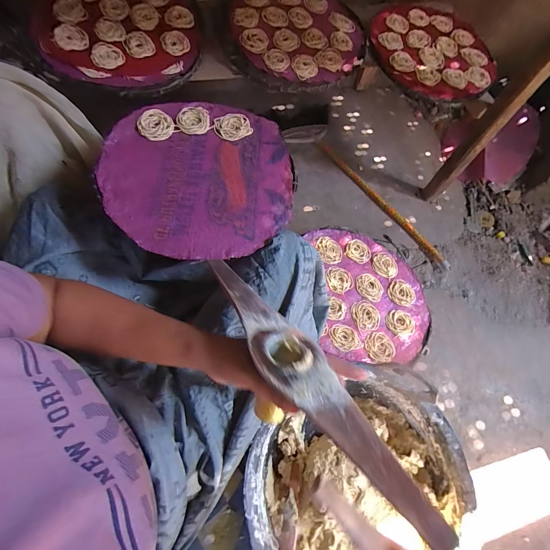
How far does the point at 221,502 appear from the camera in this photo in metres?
0.628

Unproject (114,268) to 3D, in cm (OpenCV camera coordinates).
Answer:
(-30.6, -1.2, 56.2)

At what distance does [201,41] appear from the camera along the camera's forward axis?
77.6 cm

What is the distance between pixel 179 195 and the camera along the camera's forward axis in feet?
1.622

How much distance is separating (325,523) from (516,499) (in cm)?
50.6

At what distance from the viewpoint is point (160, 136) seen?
54.5cm

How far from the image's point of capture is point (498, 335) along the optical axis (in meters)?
0.885

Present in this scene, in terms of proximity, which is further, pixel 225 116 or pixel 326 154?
pixel 326 154

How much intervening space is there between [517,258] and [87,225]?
50.33 inches

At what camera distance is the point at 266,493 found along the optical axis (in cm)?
57.9

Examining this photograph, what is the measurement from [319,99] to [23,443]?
1.403 metres

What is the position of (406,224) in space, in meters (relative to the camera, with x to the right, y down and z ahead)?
(0.446, -0.172, 1.001)

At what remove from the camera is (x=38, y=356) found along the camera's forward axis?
26.5cm

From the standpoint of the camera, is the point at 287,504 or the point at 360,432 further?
the point at 287,504

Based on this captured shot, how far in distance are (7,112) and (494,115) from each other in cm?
110.4

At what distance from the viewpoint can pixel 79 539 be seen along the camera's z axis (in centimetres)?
20.0

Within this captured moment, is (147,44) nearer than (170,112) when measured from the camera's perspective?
No

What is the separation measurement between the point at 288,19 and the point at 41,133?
0.669 metres

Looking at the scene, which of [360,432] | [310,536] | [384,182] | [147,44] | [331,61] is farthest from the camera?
[384,182]

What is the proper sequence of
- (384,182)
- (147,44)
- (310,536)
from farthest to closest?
(384,182) > (147,44) > (310,536)

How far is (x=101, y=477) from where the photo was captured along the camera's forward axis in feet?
0.774

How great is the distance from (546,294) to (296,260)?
1.007m

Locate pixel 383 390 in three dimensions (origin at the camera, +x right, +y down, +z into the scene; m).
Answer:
(0.240, 0.257, 0.653)
